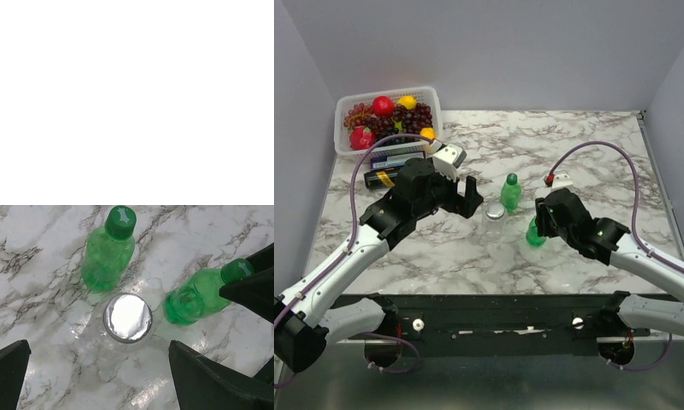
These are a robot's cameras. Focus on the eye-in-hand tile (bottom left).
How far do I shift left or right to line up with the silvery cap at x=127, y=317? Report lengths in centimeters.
Right by 2.6 centimeters.
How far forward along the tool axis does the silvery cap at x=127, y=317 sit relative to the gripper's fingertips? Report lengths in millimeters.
About 85 millimeters.
